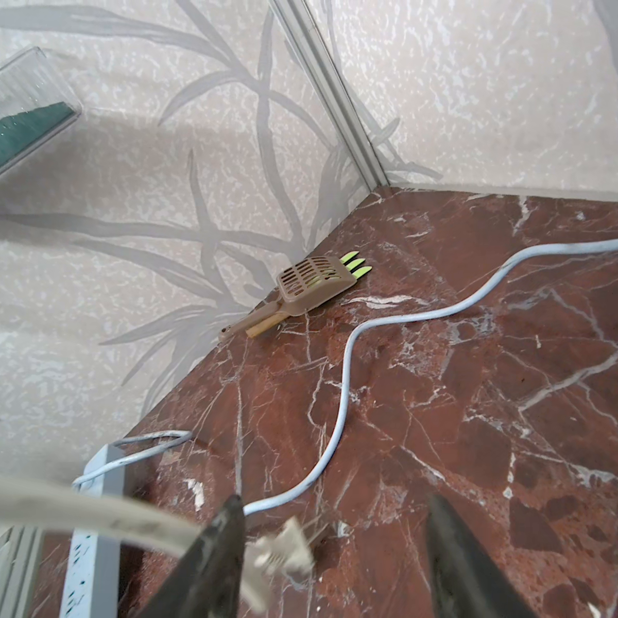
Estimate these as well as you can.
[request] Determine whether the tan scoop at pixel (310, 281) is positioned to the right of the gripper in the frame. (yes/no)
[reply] No
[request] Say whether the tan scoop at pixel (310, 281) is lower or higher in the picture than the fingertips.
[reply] In the picture, the tan scoop at pixel (310, 281) appears higher than the fingertips.
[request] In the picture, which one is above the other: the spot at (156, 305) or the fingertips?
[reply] In the picture, the spot at (156, 305) is above the fingertips.
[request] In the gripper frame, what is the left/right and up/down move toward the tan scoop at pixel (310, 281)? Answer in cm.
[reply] It's 3.2 centimetres to the left and 8.3 centimetres down in the gripper's frame.
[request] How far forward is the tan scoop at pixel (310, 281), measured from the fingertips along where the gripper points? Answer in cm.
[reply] 35.9 centimetres or so.
